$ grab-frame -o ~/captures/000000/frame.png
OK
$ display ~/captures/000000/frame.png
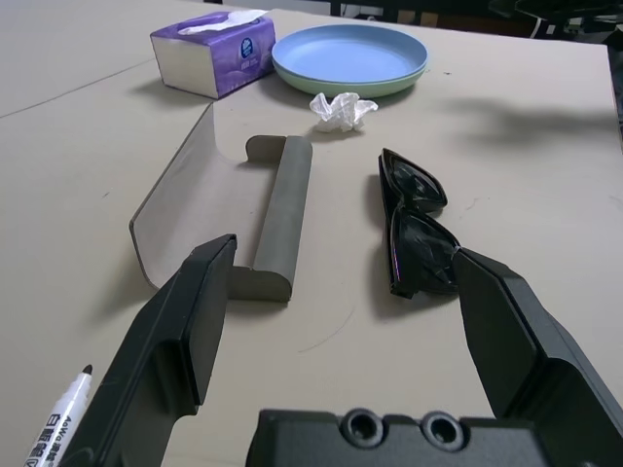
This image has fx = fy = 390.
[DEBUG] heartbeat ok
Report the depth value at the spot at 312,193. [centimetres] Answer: approx. 30.9 centimetres
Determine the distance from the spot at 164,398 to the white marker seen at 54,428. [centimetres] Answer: approx. 12.5 centimetres
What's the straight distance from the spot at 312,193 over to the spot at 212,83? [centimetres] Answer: approx. 21.0 centimetres
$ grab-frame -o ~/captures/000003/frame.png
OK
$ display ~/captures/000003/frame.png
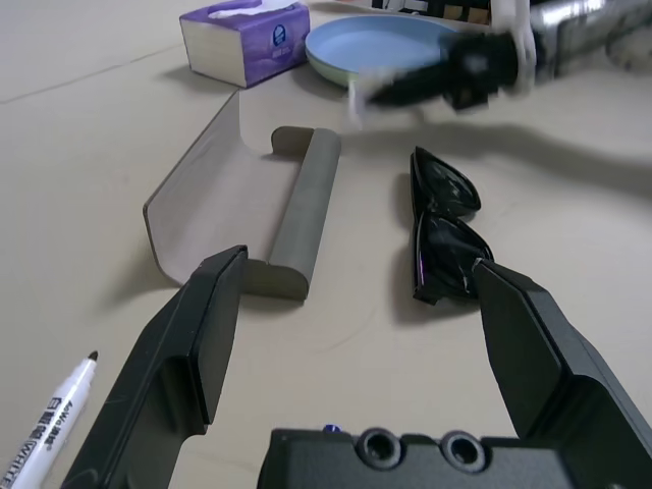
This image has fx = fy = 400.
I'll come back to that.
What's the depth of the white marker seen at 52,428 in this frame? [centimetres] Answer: approx. 16.3 centimetres
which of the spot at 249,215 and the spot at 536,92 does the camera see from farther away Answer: the spot at 536,92
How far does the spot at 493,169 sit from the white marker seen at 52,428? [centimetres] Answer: approx. 33.0 centimetres
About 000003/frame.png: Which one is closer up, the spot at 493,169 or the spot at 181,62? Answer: the spot at 493,169
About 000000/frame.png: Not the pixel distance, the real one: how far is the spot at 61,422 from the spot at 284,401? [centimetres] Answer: approx. 9.8 centimetres
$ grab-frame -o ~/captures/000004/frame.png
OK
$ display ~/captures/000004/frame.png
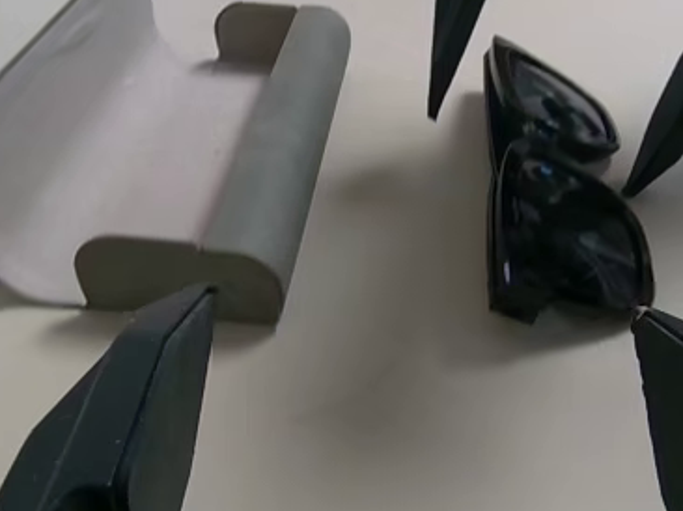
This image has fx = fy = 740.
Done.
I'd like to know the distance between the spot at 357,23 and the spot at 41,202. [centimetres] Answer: approx. 18.2 centimetres
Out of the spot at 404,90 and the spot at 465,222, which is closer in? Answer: the spot at 465,222
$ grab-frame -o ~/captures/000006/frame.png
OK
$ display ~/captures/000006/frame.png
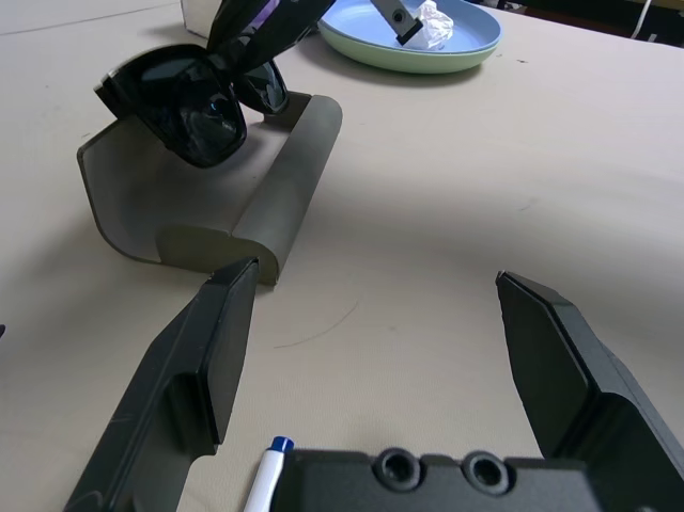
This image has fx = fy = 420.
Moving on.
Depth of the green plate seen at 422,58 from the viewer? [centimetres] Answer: approx. 37.3 centimetres
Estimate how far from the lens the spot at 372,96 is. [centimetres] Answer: approx. 35.8 centimetres
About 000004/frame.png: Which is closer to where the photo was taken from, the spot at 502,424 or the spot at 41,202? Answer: the spot at 502,424
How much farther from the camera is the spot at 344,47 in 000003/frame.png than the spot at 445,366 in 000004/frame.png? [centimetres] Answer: 29.4 centimetres
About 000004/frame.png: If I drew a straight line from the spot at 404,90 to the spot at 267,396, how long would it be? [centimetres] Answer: approx. 16.3 centimetres
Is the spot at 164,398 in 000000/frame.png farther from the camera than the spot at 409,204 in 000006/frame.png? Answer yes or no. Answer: no
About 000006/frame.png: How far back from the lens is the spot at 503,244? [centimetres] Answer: approx. 23.3 centimetres
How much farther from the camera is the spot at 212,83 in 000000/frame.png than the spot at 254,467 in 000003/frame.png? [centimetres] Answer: 25.6 centimetres
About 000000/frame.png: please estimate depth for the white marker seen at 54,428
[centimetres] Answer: approx. 16.4 centimetres
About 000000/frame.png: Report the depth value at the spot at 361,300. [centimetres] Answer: approx. 23.2 centimetres
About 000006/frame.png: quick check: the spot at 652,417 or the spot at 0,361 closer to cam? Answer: the spot at 652,417
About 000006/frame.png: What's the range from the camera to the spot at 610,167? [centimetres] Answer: approx. 30.5 centimetres
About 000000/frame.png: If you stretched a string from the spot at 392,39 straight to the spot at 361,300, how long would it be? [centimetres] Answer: approx. 42.3 centimetres
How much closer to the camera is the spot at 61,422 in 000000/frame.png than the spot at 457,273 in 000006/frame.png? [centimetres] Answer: 4.7 centimetres
